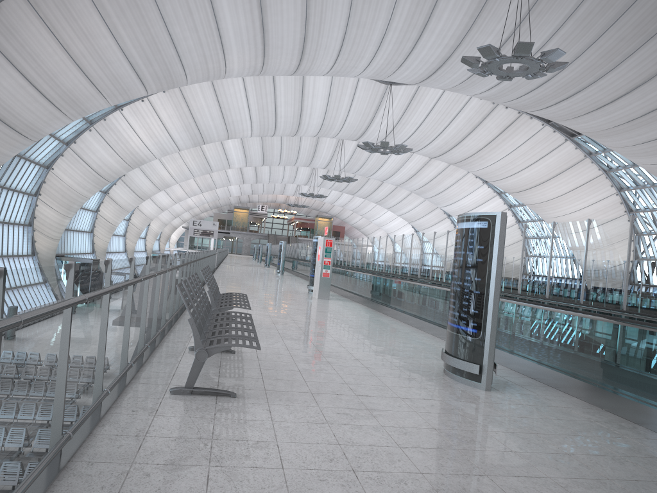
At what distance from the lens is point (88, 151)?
136ft

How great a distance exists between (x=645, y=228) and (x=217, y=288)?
634 centimetres

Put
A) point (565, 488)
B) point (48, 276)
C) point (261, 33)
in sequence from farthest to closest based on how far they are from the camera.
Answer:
point (261, 33)
point (565, 488)
point (48, 276)

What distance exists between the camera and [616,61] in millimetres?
27959

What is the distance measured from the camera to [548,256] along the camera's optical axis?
9.82m

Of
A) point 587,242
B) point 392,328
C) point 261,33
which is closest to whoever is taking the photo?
point 587,242

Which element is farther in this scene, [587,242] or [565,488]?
[587,242]

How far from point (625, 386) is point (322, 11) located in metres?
23.7

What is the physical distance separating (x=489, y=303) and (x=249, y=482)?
3.69 metres

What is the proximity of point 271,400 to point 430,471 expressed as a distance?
1.68m

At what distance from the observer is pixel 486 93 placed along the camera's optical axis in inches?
1335

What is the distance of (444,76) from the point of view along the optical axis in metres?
31.9

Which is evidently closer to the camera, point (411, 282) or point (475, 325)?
point (475, 325)

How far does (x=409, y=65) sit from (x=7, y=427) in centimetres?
3063

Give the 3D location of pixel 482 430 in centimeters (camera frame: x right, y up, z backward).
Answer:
(121, -144, -445)

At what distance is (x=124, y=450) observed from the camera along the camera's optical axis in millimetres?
3297

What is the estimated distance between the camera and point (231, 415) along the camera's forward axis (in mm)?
4194

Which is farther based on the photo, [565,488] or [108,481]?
[565,488]

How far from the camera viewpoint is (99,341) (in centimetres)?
405

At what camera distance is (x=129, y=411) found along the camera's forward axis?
4.07 m

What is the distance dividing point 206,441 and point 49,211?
44.6 metres

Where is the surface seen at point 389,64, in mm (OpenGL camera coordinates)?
(3272, 9817, -30709)

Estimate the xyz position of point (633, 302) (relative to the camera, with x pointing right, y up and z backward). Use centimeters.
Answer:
(410, -75, -765)
